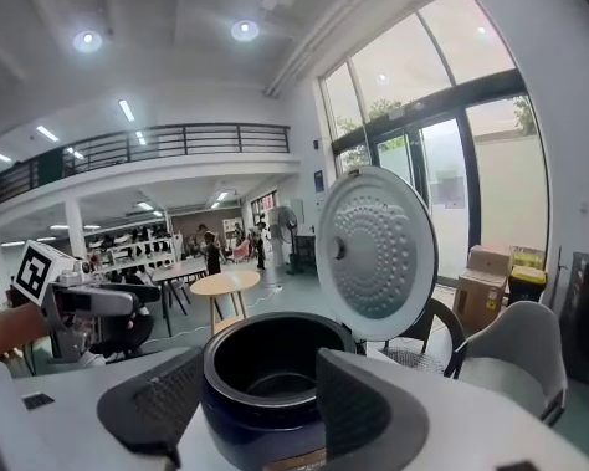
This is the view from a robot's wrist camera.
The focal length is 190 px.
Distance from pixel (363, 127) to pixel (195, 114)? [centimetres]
Around 481 centimetres
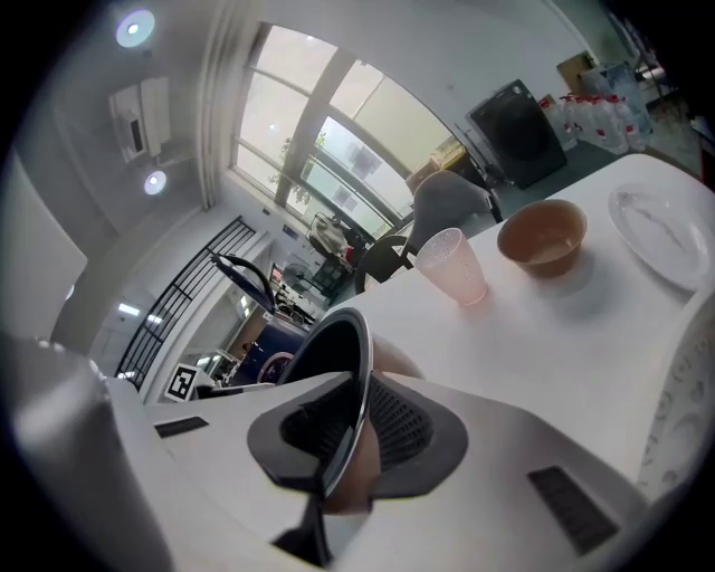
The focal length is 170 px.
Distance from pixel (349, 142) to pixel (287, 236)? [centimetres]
Around 369 centimetres
